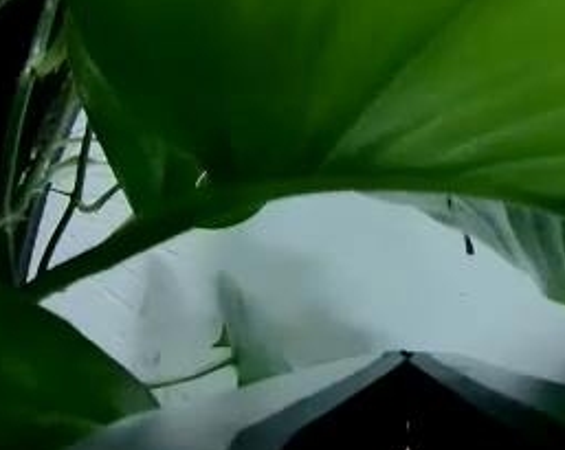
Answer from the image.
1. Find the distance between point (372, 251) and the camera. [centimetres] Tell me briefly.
The range from the camera to point (372, 251) is 32.8 centimetres.
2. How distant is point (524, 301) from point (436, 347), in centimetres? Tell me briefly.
A string stretched from point (436, 347) to point (524, 301) would measure 8.7 centimetres.
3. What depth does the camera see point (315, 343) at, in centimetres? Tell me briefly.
Looking through the camera, point (315, 343) is about 34.9 centimetres away.
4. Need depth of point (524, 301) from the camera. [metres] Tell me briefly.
The z-distance from the camera to point (524, 301) is 0.216 metres.
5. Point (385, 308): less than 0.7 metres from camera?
yes
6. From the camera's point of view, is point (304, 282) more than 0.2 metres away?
yes
